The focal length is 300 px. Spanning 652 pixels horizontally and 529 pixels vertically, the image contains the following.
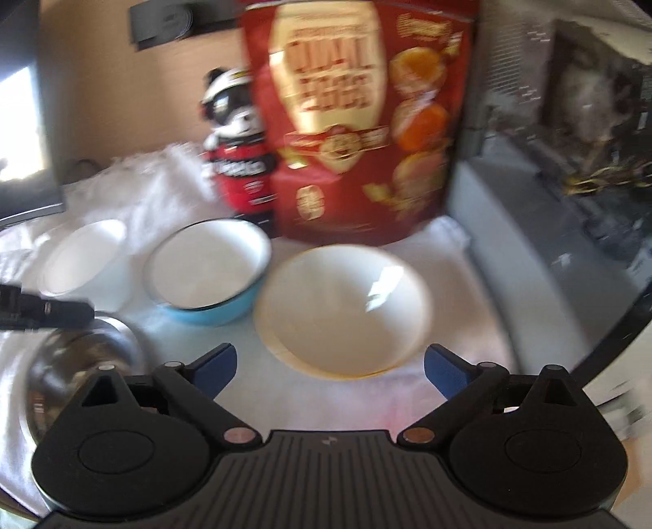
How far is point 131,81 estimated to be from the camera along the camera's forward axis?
35.1cm

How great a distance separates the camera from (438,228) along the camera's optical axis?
42.4 centimetres

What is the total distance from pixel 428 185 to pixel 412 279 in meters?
0.172

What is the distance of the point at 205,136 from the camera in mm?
439

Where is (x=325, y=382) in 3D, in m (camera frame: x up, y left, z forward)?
(-0.106, 0.004, 0.281)

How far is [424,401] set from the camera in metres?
0.263

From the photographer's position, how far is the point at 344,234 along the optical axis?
0.401 m

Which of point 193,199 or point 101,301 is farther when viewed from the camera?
point 193,199

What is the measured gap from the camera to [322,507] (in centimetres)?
3.7

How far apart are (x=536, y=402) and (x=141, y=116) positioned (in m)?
0.592

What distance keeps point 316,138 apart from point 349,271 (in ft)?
0.486

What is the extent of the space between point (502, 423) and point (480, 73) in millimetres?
422

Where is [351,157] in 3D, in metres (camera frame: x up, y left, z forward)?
(0.128, -0.024, 0.322)

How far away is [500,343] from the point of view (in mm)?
264

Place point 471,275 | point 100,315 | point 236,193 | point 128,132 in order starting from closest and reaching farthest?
point 100,315 < point 471,275 < point 236,193 < point 128,132

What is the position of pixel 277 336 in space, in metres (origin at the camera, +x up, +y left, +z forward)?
(-0.055, 0.045, 0.253)

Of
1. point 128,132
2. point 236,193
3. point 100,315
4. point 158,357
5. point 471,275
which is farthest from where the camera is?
point 128,132

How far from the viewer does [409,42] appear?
0.266 metres

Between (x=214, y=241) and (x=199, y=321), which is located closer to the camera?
(x=199, y=321)

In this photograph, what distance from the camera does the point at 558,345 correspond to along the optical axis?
0.631 ft

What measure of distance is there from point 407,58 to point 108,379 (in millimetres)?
382

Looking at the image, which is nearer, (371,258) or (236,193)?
(371,258)

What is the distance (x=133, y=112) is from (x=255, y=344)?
448 mm
